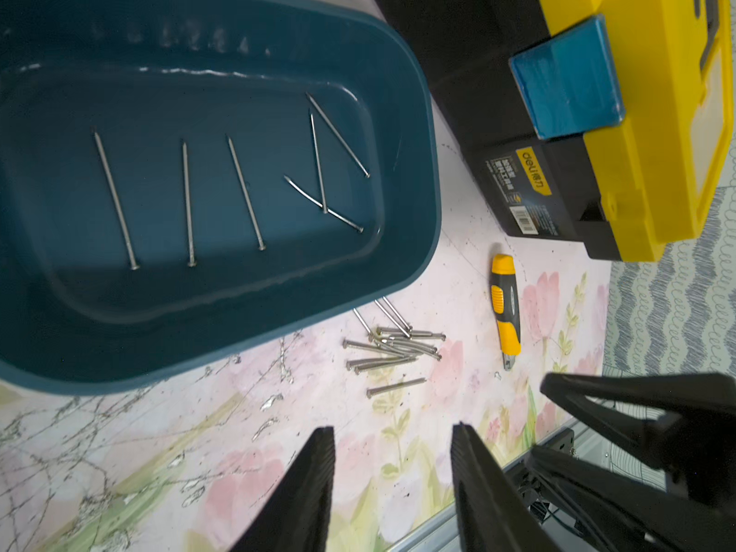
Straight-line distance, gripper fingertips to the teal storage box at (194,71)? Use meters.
about 0.224m
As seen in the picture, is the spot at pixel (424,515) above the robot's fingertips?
no
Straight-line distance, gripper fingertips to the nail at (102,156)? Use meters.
about 0.207m
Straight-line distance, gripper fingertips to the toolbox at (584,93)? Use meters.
about 0.228m
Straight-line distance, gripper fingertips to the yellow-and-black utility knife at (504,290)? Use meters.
about 0.314m
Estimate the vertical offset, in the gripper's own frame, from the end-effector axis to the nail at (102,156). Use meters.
up by 0.063m
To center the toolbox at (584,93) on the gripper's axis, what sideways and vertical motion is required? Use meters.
right by 0.125m, up by 0.093m
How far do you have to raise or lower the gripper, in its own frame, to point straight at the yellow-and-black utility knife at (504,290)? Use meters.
down by 0.104m
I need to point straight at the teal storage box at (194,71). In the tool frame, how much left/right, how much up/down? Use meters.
left by 0.121m, up by 0.103m
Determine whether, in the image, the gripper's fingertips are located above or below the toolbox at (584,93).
below
